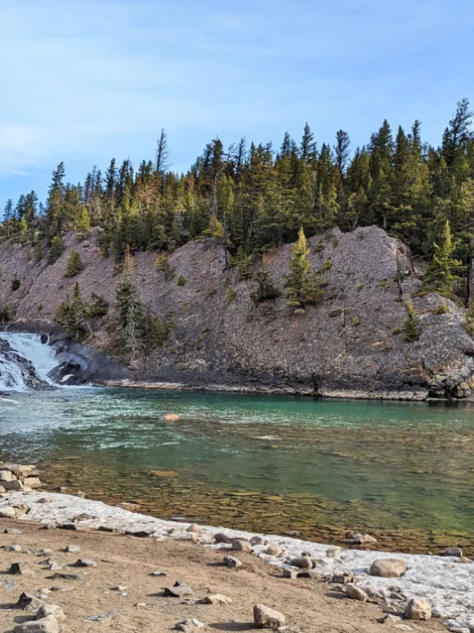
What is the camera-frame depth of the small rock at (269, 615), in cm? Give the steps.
Edge pixels: (252, 617), (285, 617)
Real size across the view: about 35.6 cm
Size in the image = 285 - 252 = 33 px
Focal length: about 580 px
Depth = focal length * real size / size in the image = 580 * 35.6 / 33 = 625.7 cm
